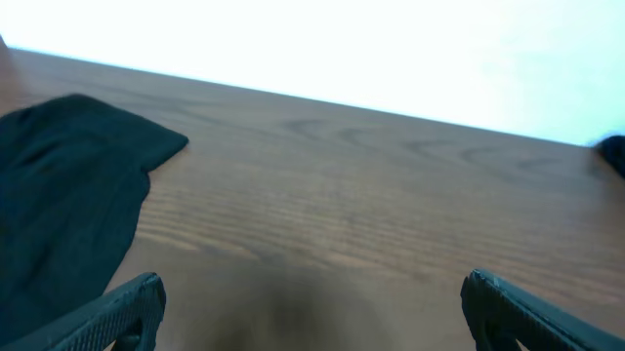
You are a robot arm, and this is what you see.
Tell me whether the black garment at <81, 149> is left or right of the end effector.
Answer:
Left.
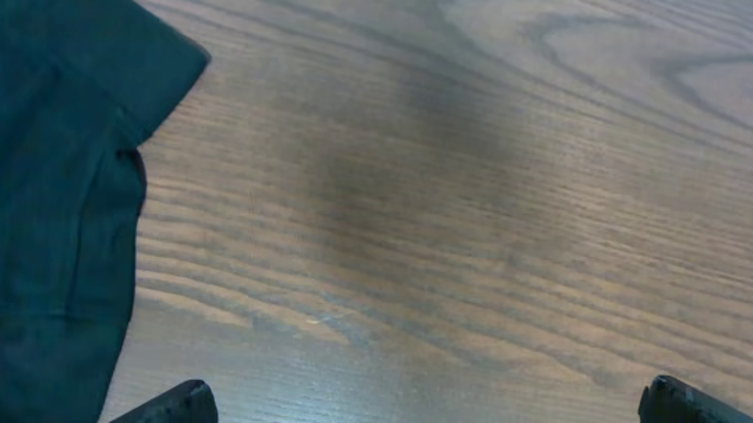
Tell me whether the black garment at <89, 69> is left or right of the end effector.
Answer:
Left.
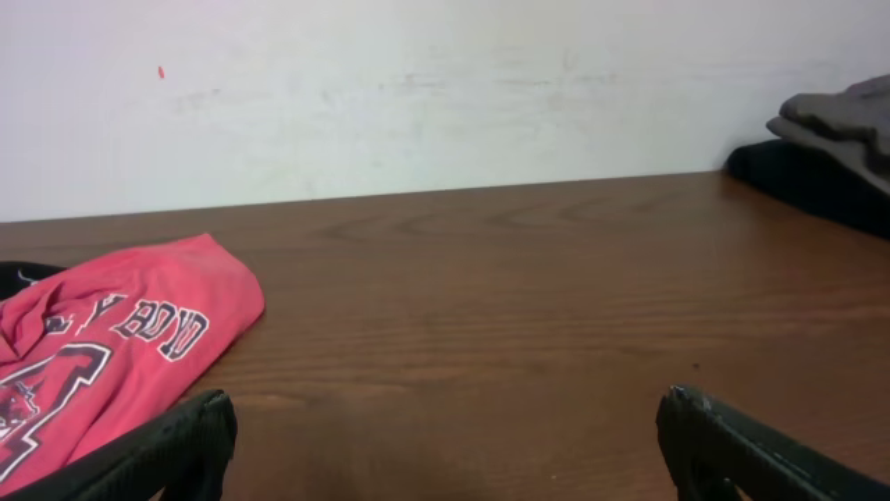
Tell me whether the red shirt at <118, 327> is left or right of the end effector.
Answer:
Left.
